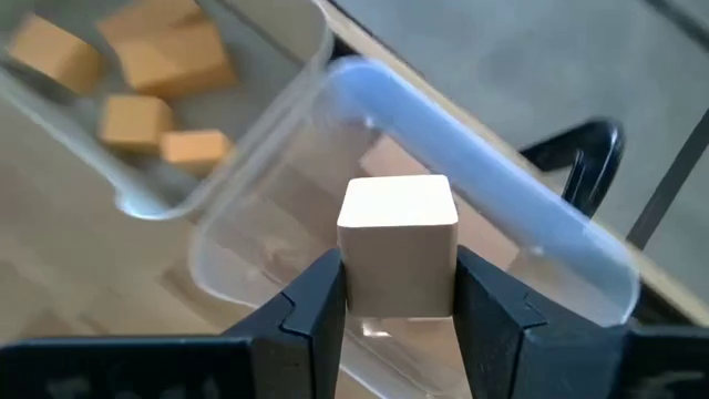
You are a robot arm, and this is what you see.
Range to the spot at (103, 324) in mm?
Answer:
232 mm
Find the real distance, not the image one, between the spot at (487, 111) and the spot at (103, 324). Answer in mm.
Answer:
1182 mm
Hey, which is nearer the camera, the spot at (335, 77) or the spot at (487, 111)?
Answer:
The spot at (335, 77)
